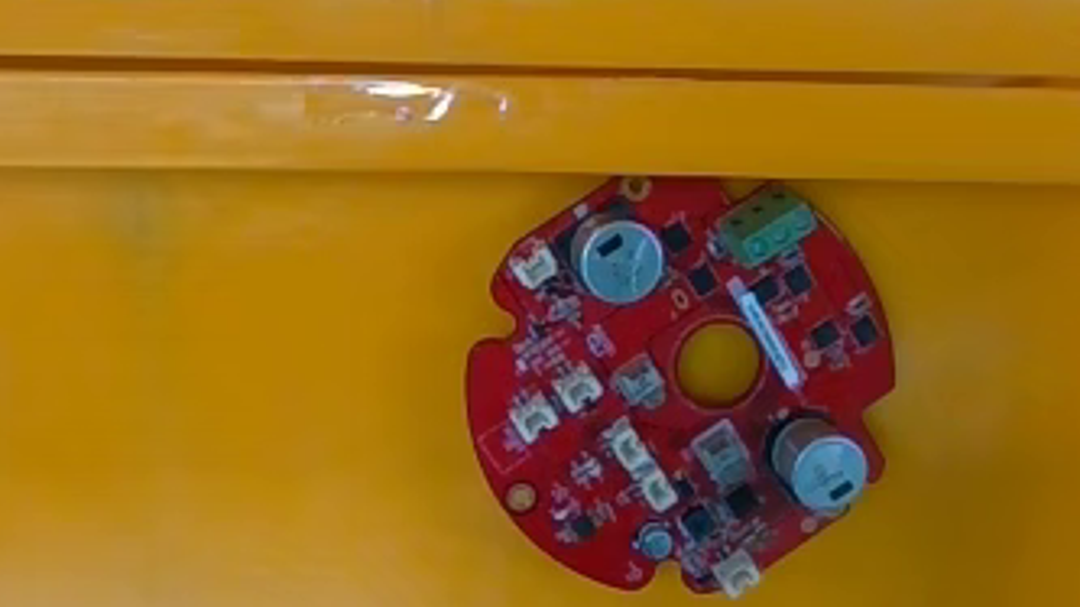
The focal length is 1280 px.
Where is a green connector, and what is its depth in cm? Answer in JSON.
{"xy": [763, 225], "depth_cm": 25.4}
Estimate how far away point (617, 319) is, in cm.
26.3
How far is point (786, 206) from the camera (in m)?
0.254
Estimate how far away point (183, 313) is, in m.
0.270
